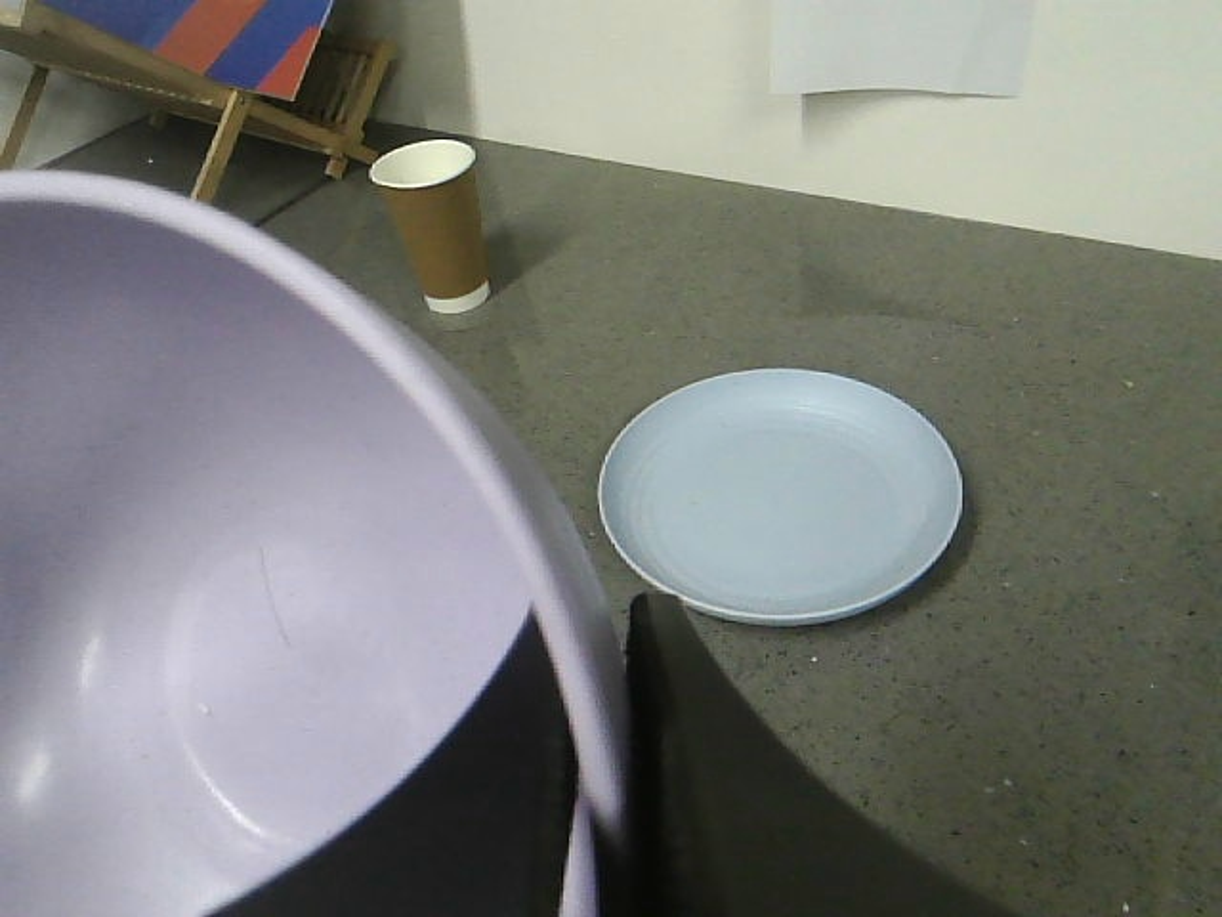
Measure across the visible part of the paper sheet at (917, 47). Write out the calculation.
Real size ≈ 20.1 cm
Edges: (772, 47), (1026, 47)
Size in the image = 1026 - 772 = 254 px
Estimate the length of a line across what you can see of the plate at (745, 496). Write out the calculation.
Real size ≈ 22.0 cm
Edges: (600, 496), (961, 496)
Size in the image = 961 - 600 = 361 px
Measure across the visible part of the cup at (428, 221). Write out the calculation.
Real size ≈ 14.7 cm
Edges: (420, 143), (439, 312)
Size in the image = √((439 - 420)² + (312 - 143)²) = 170 px
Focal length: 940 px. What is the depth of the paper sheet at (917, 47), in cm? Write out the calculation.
Depth = focal length · real size / size in the image = 940 · 20.1 / 254 = 74.4 cm
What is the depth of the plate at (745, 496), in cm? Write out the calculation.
Depth = focal length · real size / size in the image = 940 · 22.0 / 361 = 57.3 cm
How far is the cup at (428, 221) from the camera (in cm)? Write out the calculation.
Depth = focal length · real size / size in the image = 940 · 14.7 / 170 = 81.3 cm
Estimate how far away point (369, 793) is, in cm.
15.2
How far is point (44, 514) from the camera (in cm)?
14.8
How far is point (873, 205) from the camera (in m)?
0.91
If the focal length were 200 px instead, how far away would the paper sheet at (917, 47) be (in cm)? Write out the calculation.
Depth = focal length · real size / size in the image = 200 · 20.1 / 254 = 15.8 cm
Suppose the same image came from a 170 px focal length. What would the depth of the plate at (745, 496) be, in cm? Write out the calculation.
Depth = focal length · real size / size in the image = 170 · 22.0 / 361 = 10.4 cm
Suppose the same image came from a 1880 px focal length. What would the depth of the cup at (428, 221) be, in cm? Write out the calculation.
Depth = focal length · real size / size in the image = 1880 · 14.7 / 170 = 162.6 cm
